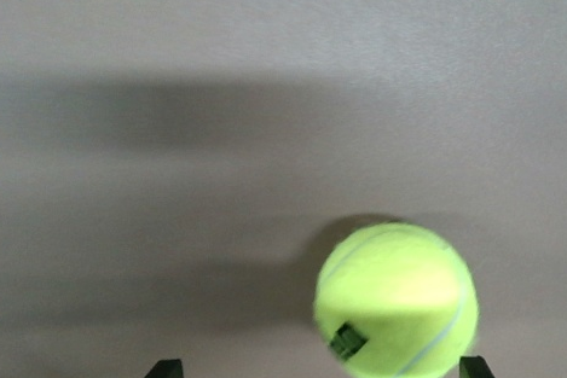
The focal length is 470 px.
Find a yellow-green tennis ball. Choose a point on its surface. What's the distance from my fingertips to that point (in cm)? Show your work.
Where the fingertips would meet: pixel (322, 367), depth ≈ 16.4 cm
Yellow-green tennis ball: pixel (397, 307), depth ≈ 17.5 cm
Ahead = object depth - fingertip depth = 17.5 - 16.4 = 1.1 cm
Right of the fingertips ≈ 2.7 cm
Down from the fingertips ≈ -1.9 cm
Distance = sqrt(ahead^2 + right^2 + down^2) = sqrt(1.1^2 + 2.7^2 + (-1.9)^2) = 3.5 cm
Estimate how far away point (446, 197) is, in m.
0.223
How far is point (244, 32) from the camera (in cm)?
19.4
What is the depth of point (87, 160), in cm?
19.9
